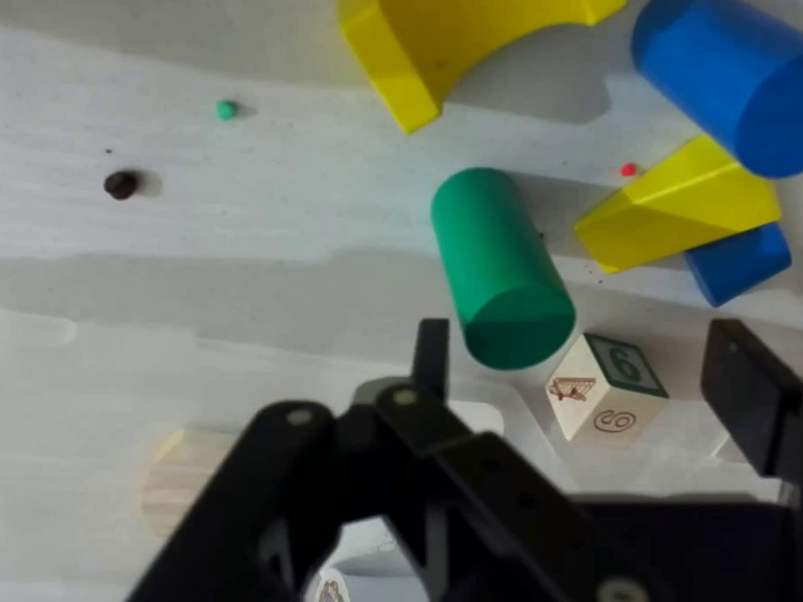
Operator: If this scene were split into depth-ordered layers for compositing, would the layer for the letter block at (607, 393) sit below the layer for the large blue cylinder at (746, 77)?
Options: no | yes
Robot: yes
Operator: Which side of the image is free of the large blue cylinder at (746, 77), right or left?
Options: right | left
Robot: left
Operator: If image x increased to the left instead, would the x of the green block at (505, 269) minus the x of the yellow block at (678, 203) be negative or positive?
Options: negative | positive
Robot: positive
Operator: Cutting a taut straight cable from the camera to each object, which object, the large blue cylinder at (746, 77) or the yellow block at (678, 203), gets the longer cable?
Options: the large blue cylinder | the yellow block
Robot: the yellow block
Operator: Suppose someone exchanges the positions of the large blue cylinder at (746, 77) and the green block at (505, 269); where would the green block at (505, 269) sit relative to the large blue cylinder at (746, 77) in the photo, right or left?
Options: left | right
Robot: right
